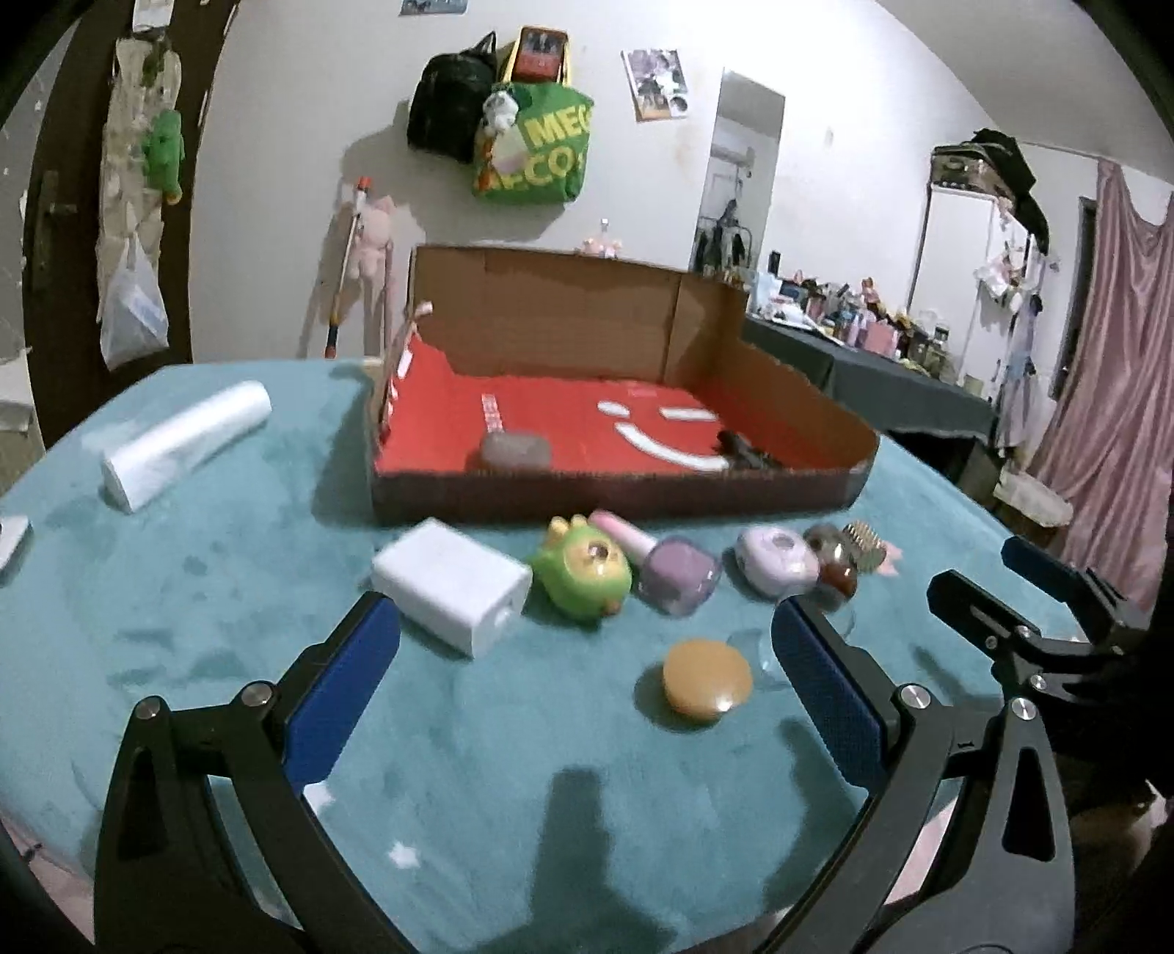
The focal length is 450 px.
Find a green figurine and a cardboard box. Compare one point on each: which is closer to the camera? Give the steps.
Green figurine: pixel (585, 574), depth ≈ 18.7 cm
Cardboard box: pixel (548, 332), depth ≈ 45.6 cm
Compare the depths: 18.7 < 45.6
Answer: green figurine
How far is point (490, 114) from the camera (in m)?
0.891
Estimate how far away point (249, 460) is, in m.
0.255
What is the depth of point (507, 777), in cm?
12.4
